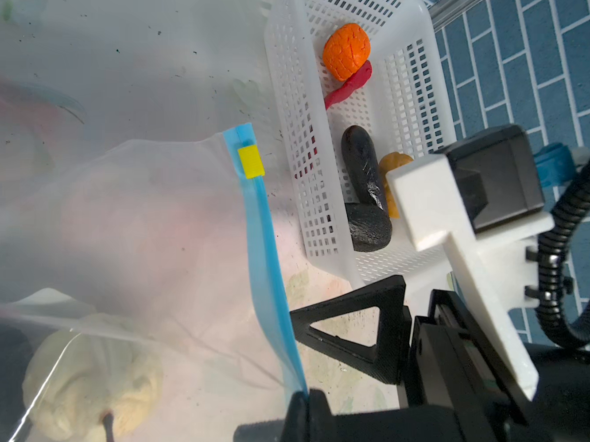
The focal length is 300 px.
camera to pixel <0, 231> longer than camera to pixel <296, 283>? No
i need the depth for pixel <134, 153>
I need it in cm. 26.8 cm
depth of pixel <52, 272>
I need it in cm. 22.2 cm
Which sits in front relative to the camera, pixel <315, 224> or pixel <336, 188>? Pixel <336, 188>
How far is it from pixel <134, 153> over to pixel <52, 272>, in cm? 10.6 cm
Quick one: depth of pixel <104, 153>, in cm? 25.4 cm
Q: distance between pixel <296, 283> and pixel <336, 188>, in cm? 13.2 cm
